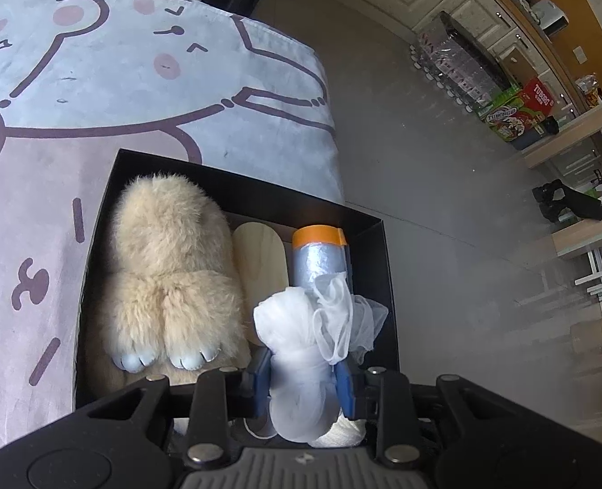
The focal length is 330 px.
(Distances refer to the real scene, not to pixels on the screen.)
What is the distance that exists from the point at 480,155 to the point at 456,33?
1.589 feet

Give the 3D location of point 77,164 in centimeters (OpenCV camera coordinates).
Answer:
(-17.6, -6.8, 21.7)

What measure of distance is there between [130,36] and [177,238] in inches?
11.95

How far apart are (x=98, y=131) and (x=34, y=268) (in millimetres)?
128

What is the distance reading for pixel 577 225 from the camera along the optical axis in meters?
1.219

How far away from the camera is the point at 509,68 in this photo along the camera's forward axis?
1.202m

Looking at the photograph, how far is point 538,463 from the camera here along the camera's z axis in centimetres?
4.4

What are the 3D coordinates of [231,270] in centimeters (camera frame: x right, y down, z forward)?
(-3.9, 1.4, 18.5)

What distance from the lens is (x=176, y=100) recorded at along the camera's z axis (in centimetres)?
28.8

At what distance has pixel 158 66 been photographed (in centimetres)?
29.4

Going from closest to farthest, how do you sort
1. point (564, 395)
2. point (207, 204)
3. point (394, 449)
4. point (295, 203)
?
point (394, 449) → point (207, 204) → point (295, 203) → point (564, 395)

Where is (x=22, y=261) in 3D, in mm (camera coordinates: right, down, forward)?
(-193, 5, 171)

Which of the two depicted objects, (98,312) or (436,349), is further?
(436,349)

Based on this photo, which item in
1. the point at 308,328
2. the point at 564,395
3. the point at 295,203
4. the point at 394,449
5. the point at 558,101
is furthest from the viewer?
the point at 558,101

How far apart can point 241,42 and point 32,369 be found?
41.7 cm

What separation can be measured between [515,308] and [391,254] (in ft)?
1.789

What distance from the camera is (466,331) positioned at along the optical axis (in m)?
0.666

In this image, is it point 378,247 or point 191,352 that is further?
point 378,247

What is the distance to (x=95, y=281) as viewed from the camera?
0.479 feet

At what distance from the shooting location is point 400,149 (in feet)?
2.606

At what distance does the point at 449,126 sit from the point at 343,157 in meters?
0.646

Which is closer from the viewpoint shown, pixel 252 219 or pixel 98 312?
pixel 98 312

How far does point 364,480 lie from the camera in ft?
0.161
